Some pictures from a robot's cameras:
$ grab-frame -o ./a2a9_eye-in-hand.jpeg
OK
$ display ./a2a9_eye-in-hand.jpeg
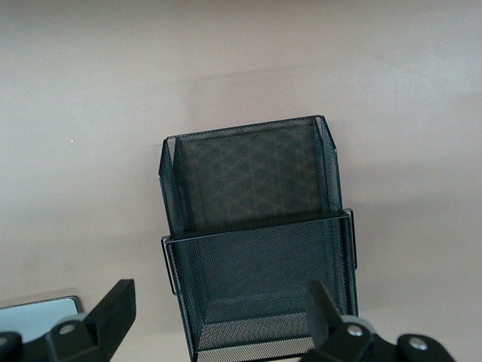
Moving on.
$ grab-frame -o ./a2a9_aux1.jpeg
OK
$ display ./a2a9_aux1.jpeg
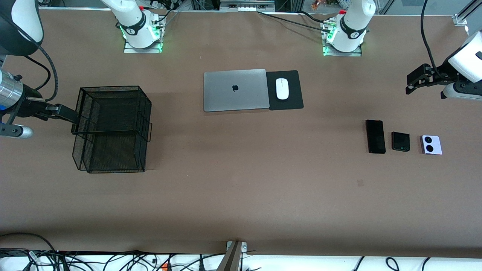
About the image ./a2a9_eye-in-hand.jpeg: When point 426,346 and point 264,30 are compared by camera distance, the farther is point 264,30.
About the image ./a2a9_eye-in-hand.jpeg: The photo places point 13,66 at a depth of 494 millimetres.
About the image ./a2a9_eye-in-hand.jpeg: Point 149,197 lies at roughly 532 millimetres from the camera.
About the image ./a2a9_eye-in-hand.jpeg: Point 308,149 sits 511 millimetres from the camera.
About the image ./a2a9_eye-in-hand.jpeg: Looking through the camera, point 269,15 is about 477 millimetres away.
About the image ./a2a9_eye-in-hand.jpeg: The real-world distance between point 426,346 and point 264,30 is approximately 494 millimetres.
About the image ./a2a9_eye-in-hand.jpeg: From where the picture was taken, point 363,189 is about 526 millimetres away.
